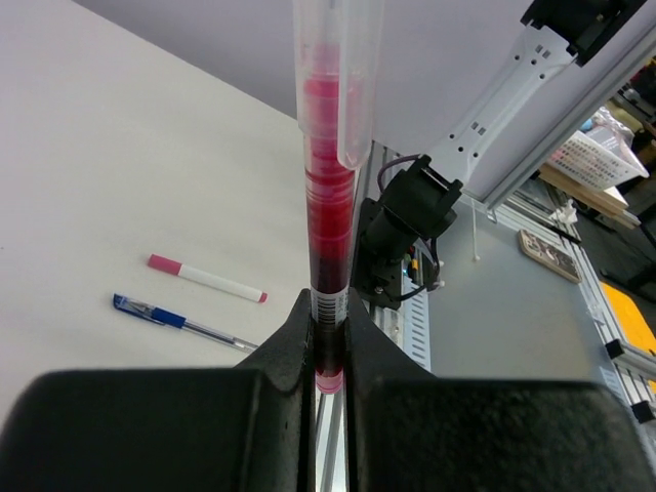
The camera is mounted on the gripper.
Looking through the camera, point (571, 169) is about ninety-six centimetres away.
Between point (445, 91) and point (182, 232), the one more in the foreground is point (182, 232).
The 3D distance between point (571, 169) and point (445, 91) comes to forty-five centimetres.
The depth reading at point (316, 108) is seven centimetres.
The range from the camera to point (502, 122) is forty-four centimetres.
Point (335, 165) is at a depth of eight centimetres.
